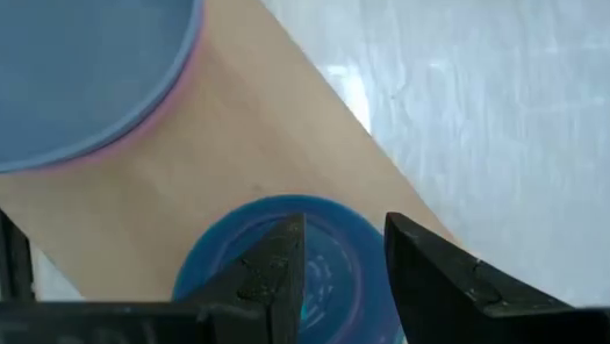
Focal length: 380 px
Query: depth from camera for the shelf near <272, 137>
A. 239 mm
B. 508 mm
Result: A.
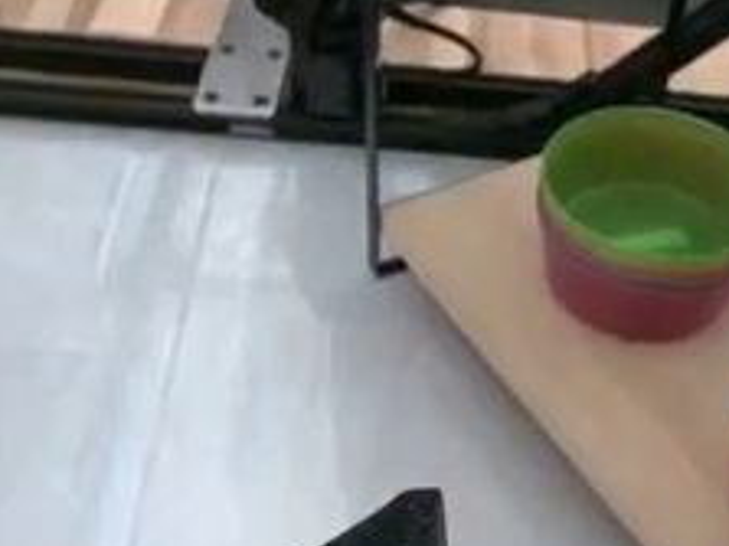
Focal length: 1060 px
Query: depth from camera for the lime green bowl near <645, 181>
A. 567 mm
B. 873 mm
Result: A.
